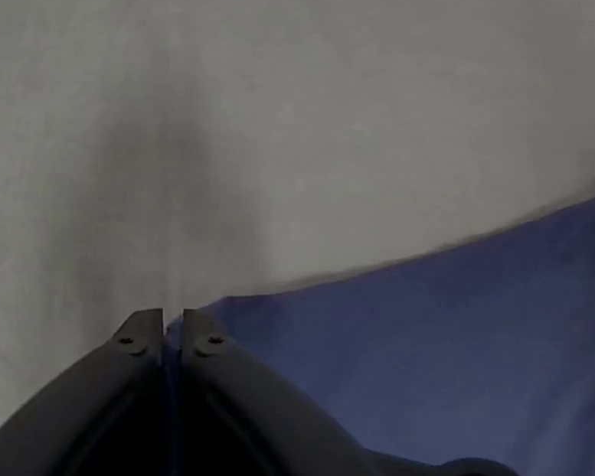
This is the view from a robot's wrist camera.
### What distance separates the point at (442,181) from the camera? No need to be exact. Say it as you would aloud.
Twenty-three centimetres

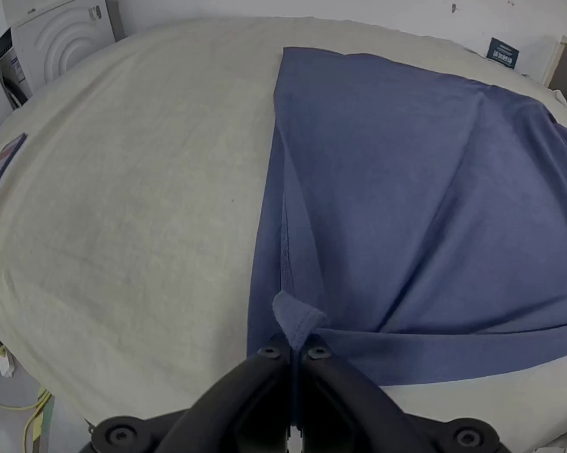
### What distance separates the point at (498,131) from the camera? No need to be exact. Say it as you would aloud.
Twenty-three centimetres

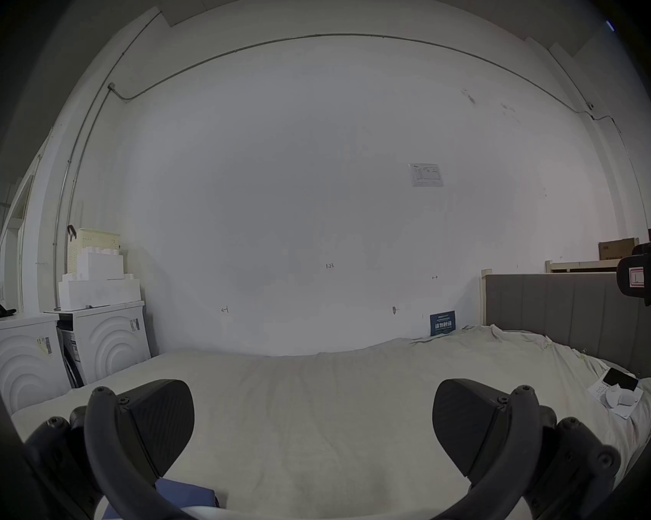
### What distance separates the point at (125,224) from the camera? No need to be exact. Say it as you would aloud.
One hundred twenty-four centimetres

